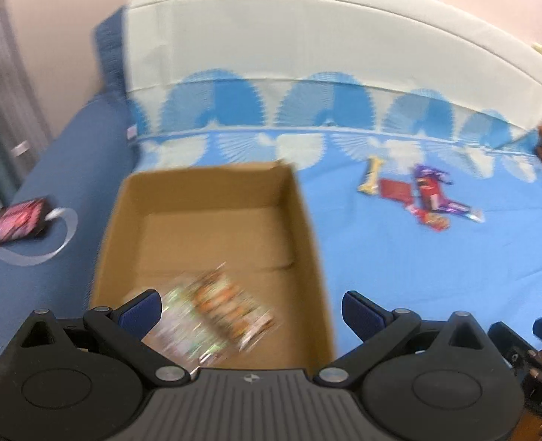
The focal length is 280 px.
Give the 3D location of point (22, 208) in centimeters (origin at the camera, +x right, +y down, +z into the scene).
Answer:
(-39.5, -2.1, 31.2)

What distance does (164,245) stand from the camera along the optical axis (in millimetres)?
453

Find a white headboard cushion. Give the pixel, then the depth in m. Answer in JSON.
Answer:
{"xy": [299, 46], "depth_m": 0.564}

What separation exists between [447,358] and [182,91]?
27.41 inches

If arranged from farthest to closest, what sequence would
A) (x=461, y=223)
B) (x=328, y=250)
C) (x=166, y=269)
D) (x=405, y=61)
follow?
(x=405, y=61), (x=461, y=223), (x=328, y=250), (x=166, y=269)

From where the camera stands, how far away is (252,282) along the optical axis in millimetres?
422

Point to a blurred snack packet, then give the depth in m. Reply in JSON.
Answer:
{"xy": [216, 316], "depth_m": 0.363}

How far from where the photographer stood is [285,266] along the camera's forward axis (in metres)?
0.439

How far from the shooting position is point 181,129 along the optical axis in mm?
663

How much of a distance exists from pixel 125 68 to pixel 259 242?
0.521 meters

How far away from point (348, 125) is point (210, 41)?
0.415m

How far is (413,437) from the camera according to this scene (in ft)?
0.116

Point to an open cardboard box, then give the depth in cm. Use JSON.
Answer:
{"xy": [201, 196], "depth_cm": 48.2}

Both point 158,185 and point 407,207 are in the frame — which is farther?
point 407,207

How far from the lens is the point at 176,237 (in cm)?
46.6

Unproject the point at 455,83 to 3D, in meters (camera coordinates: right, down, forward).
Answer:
(0.554, -0.404, 0.616)

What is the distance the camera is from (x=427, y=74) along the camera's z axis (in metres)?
0.608

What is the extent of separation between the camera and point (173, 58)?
0.545 m

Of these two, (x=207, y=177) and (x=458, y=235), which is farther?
(x=458, y=235)

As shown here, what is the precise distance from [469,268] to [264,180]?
0.452 m
